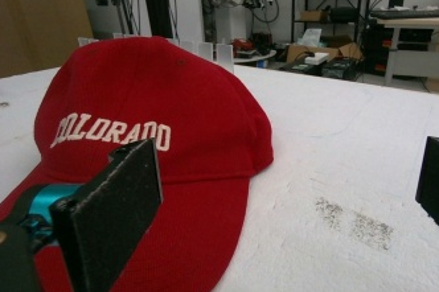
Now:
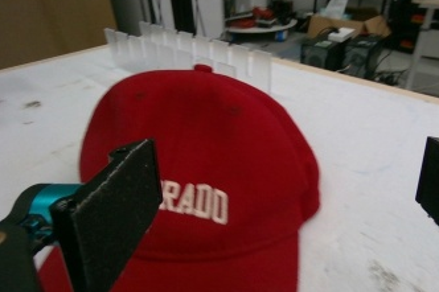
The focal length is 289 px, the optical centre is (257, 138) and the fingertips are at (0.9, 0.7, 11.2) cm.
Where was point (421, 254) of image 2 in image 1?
[365, 190]
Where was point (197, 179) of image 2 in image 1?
[144, 119]
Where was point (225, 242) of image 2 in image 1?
[167, 168]
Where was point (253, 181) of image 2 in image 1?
[196, 117]
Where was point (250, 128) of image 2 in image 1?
[195, 74]
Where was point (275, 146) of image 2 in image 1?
[219, 89]
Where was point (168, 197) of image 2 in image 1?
[115, 133]
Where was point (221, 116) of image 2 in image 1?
[169, 65]
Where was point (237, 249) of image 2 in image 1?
[181, 179]
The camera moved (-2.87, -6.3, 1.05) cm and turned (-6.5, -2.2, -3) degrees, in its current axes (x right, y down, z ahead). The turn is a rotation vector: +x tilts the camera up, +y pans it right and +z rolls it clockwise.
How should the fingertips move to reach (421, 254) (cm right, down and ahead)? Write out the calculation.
Match in image 1: (365, 190)
Lens distortion: small
Without the rotation = (365, 190) rotated by (6.5, 2.2, 3) degrees = (374, 163)
Parallax in y = 163 - 254 = -91 px
Pixels from centre = 163 - 138 = 25 px
Depth = (focal length * move down - pixels from centre * move ahead) / parallax = (289 * (-6.3) - 25 * 1.05) / (-91) = (-1820.7 - 26.25) / (-91) = -1846.95 / (-91) = 20.3 cm
Right of the camera: about 11.6 cm
Down from the camera: about 8.3 cm
From the fingertips = (right, down, depth) - fingertips = (11.6, 8.3, 20.3) - (0.9, 0.7, 11.2) = (10.7, 7.6, 9.1) cm
Between the fingers? no
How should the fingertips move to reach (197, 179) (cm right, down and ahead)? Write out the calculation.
Match in image 1: (144, 119)
Lens distortion: small
Without the rotation = (144, 119) rotated by (6.5, 2.2, 3) degrees = (157, 81)
Parallax in y = 81 - 179 = -98 px
Pixels from centre = 81 - 138 = -57 px
Depth = (focal length * move down - pixels from centre * move ahead) / parallax = (289 * (-6.3) - (-57) * 1.05) / (-98) = (-1820.7 - (-59.85)) / (-98) = -1760.85 / (-98) = 18.0 cm
Right of the camera = (x - centre x) * depth / focal length = (197 - 257) * 18.0 / 289 = -3.7 cm
Down from the camera = (y - centre y) * depth / focal length = (179 - 138) * 18.0 / 289 = 2.6 cm
From the fingertips = (right, down, depth) - fingertips = (-3.7, 2.6, 18.0) - (0.9, 0.7, 11.2) = (-4.6, 1.9, 6.8) cm
Between the fingers? no
